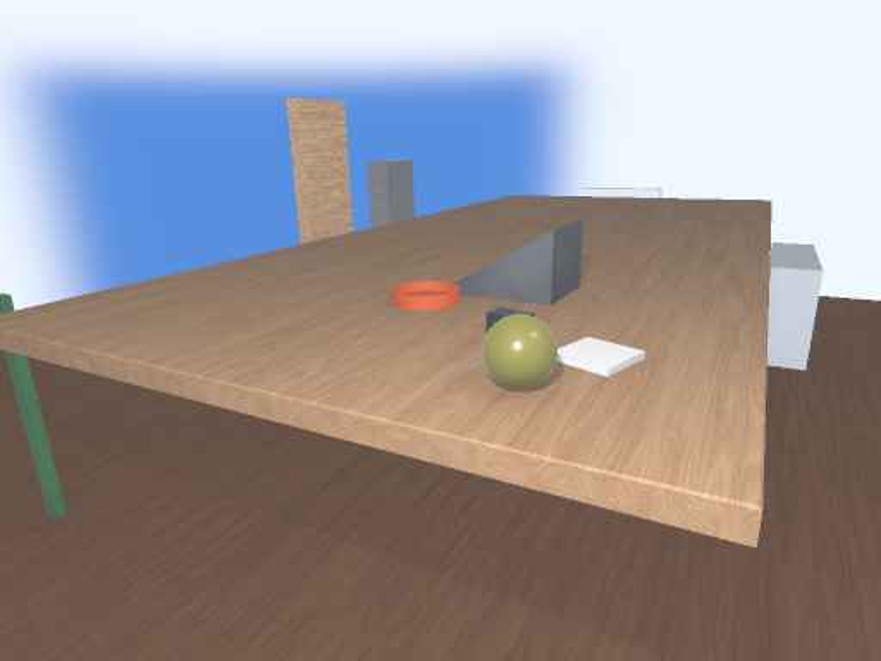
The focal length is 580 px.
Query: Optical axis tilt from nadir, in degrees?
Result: 72
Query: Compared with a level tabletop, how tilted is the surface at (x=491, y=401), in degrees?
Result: 0
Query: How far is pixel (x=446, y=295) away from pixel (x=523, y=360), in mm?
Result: 309
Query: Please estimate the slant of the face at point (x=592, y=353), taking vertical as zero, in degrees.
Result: 90
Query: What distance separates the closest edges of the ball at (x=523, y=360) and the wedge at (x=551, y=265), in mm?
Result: 246
